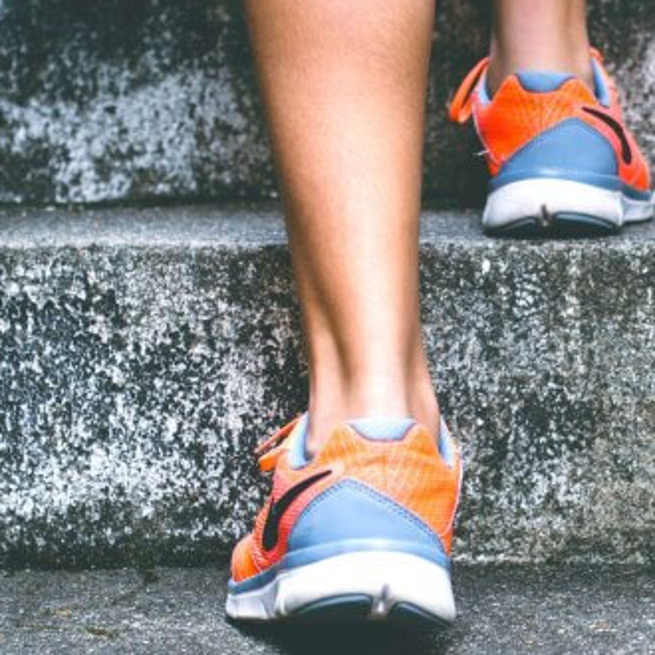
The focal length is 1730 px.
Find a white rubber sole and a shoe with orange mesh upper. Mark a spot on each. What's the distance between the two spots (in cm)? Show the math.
White rubber sole: pixel (352, 588), depth ≈ 66.9 cm
Shoe with orange mesh upper: pixel (352, 526), depth ≈ 68.2 cm
Gap across the image ≈ 2.2 cm
Depth gap = 68.2 − 66.9 = 1.3 cm
Total distance = √(gap across the image² + depth gap²) = √(2.2² + 1.3²) = 2.6 cm
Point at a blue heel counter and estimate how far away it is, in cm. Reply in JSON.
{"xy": [360, 526], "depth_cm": 68.2}
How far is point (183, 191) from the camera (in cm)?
96.8
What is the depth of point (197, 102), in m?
0.963
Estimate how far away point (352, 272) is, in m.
0.716
